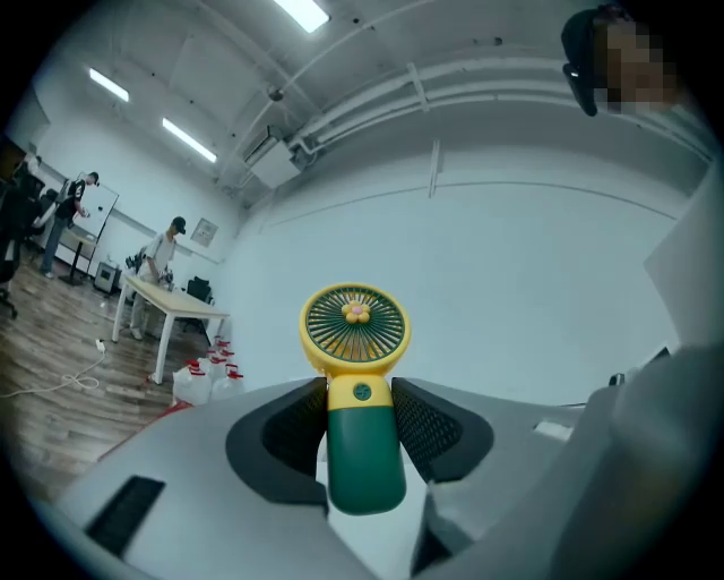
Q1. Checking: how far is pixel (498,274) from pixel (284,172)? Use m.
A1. 2.82

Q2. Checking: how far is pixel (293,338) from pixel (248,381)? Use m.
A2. 0.78

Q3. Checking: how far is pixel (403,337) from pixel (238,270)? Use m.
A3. 3.19

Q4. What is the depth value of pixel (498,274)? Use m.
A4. 0.66

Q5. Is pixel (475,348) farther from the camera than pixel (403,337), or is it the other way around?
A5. pixel (475,348)

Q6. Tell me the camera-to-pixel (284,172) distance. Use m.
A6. 2.11

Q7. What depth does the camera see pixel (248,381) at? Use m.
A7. 1.35

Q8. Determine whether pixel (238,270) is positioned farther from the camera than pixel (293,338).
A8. Yes

